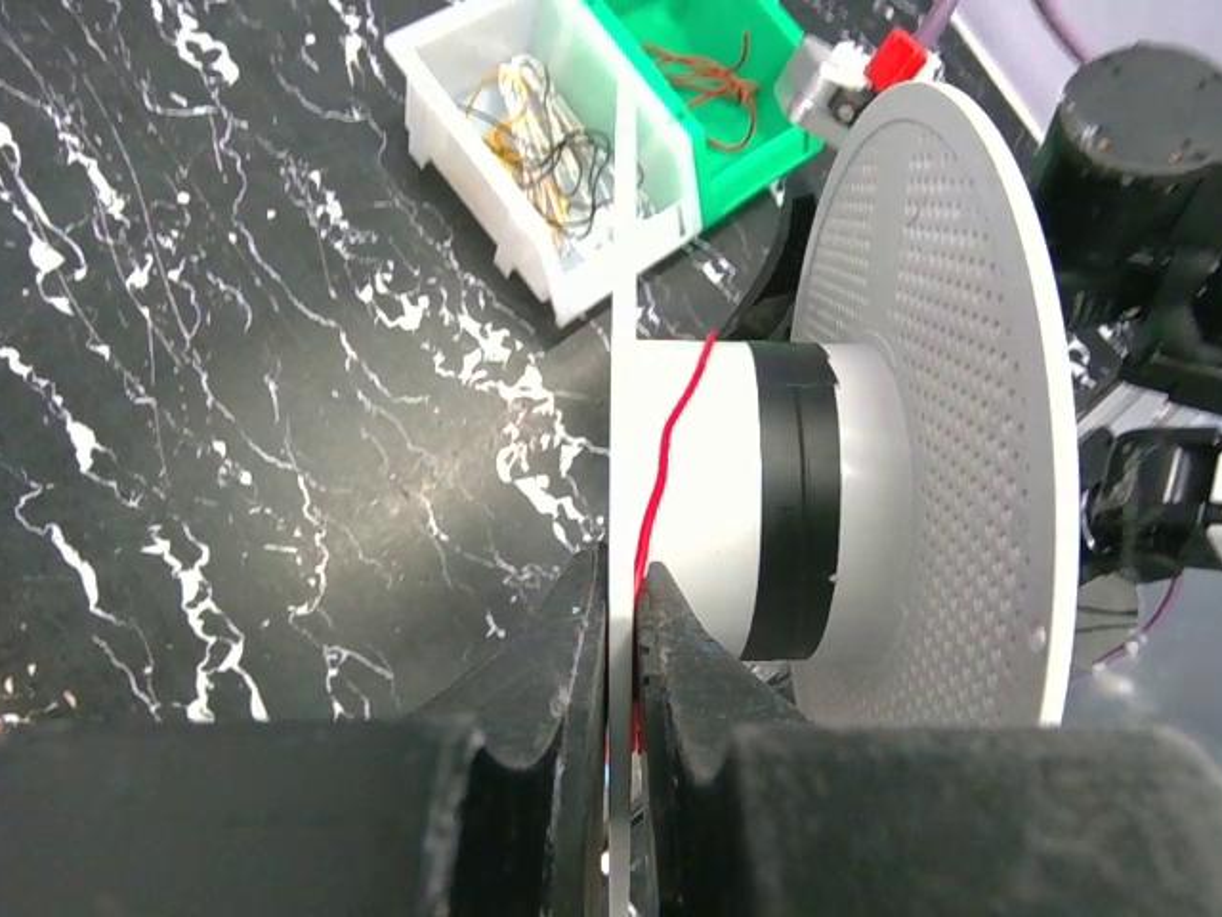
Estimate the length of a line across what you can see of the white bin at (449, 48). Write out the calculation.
Physical size ≈ 13.1 cm
Opposite edges: (461, 198), (631, 65)
Size in the image = √((631 − 461)² + (198 − 65)²) = 216 px
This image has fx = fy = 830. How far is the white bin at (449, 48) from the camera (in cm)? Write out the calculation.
Distance from the camera = focal length × physical size ÷ size in the image = 830 × 13.1 ÷ 216 = 50.3 cm
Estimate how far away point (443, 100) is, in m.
0.459
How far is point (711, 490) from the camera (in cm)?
17.2
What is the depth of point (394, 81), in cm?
53.6
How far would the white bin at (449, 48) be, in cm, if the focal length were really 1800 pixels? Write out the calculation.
Distance from the camera = focal length × physical size ÷ size in the image = 1800 × 13.1 ÷ 216 = 109.2 cm
